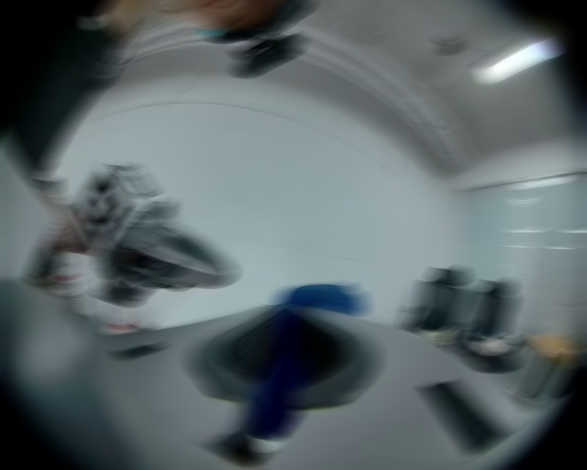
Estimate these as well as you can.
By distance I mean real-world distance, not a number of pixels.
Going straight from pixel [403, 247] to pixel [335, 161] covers 43.9 inches.
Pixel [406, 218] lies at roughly 48.3 inches from the camera.
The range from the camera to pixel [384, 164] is 45.6 inches.
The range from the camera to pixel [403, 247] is 48.1 inches.
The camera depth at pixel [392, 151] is 46.9 inches.
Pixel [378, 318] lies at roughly 46.7 inches from the camera.
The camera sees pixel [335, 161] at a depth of 40.9 inches.
